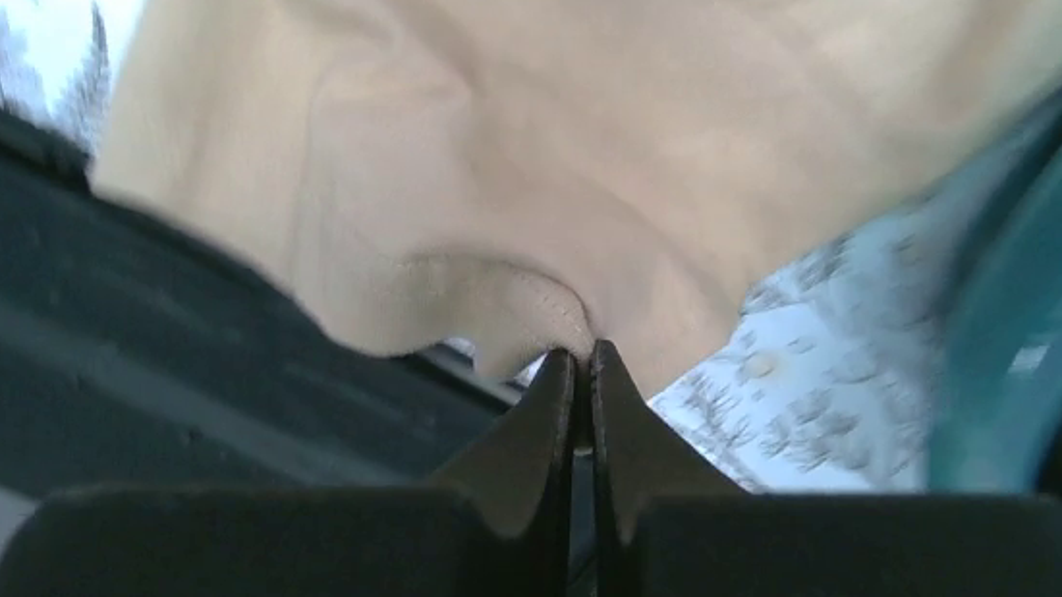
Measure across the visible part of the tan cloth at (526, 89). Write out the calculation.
Real size ≈ 22.6 cm
Edges: (116, 89), (1047, 89)
Size in the image = 1047 - 116 = 931 px
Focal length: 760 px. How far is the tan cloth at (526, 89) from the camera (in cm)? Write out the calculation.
Distance from the camera = focal length · real size / size in the image = 760 · 22.6 / 931 = 18.4 cm
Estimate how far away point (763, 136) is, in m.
0.19
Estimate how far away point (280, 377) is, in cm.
23.7
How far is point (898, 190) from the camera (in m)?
0.20
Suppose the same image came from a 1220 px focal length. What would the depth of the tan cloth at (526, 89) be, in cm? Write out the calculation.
Distance from the camera = focal length · real size / size in the image = 1220 · 22.6 / 931 = 29.6 cm
